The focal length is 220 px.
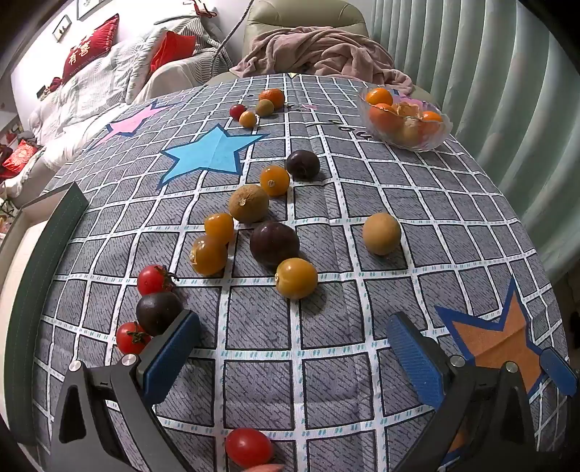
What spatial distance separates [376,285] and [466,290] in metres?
0.072

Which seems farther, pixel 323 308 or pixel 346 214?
pixel 346 214

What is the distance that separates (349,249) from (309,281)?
0.043 meters

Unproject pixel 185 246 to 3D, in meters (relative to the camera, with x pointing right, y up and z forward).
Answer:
(-0.072, 0.001, 0.140)

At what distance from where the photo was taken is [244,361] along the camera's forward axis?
9.9 centimetres

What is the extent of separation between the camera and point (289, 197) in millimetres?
166

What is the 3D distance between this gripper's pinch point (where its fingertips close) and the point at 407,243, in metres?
0.089

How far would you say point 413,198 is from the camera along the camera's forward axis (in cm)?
17.1

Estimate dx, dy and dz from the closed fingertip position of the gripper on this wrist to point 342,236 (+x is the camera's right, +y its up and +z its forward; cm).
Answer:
(3.3, 4.3, 1.4)

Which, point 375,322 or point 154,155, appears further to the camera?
point 154,155

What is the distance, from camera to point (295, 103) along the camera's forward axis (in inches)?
11.74

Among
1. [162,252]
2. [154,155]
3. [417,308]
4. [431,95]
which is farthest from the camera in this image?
[431,95]

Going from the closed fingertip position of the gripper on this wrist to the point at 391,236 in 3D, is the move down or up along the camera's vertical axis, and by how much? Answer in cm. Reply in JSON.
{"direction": "up", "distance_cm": 4.2}

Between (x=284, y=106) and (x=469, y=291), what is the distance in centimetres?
32.7

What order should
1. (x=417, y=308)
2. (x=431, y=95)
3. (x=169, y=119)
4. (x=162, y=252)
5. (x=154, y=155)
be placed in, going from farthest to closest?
(x=431, y=95) > (x=169, y=119) > (x=154, y=155) > (x=162, y=252) > (x=417, y=308)

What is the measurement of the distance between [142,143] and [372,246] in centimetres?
33.0

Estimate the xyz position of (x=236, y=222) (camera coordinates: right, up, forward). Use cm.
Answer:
(-3.9, 1.8, 15.1)

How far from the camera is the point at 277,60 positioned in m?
0.619

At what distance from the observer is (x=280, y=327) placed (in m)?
0.109

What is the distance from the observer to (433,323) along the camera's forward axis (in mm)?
108

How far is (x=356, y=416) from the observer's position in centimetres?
8.1

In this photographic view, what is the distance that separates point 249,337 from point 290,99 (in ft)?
1.166

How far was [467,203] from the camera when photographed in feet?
0.567

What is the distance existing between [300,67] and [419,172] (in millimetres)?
801

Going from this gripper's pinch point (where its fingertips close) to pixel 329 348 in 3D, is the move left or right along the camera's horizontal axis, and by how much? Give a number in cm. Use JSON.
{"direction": "right", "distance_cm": 1.9}

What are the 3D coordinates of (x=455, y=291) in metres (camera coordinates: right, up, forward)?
(0.109, -0.028, 0.118)

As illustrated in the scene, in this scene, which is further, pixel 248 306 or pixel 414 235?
pixel 414 235
